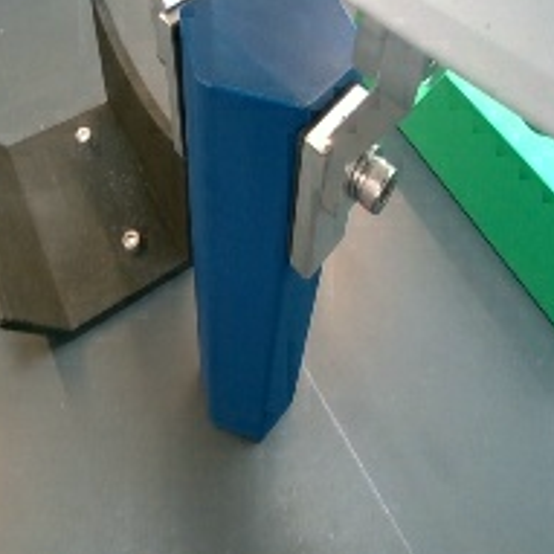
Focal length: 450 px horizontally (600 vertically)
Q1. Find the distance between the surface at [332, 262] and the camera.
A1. about 27.8 cm

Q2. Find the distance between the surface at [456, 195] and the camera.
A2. about 31.1 cm

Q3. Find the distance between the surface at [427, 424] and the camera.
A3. about 24.0 cm

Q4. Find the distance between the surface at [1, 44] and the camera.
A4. about 32.9 cm

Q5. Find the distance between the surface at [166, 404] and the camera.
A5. about 22.5 cm

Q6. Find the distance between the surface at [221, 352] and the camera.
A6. about 17.9 cm

